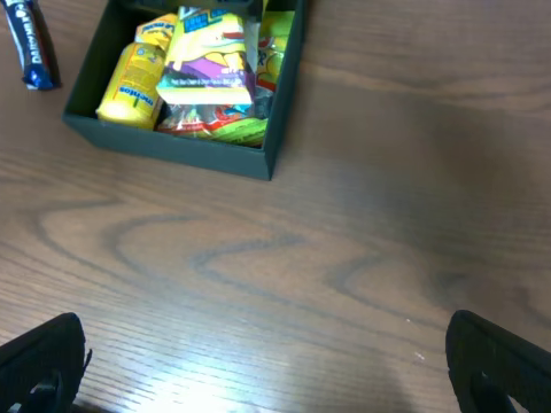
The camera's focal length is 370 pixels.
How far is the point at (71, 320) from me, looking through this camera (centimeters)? That's 9.2 centimeters.
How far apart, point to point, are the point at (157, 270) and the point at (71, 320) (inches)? Around 11.5 inches.
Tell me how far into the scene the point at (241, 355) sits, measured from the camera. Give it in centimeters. Roughly 35.2 centimeters.
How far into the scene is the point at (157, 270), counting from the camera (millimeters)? 374 millimeters, roughly.
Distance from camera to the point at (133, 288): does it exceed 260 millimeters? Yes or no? yes
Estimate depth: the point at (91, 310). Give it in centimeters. Maybe 36.6 centimeters.
